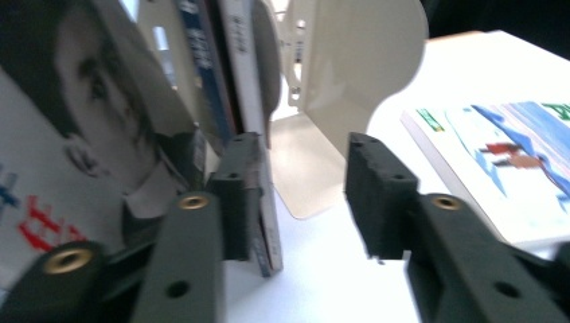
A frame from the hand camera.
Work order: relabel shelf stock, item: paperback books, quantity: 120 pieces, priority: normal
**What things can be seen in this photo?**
Black gripper fingers, upright books, beige metal bookends and a book lying flat on a white surface are in view.

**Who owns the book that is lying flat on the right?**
The photo can't tell me who owns that book.

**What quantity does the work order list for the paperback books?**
120 pieces

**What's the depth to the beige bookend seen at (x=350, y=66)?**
25.8 cm.

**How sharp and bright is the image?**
The image is somewhat blurry and brightly lit, with the white surface looking washed out.

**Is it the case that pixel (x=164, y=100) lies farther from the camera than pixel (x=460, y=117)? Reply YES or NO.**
NO.

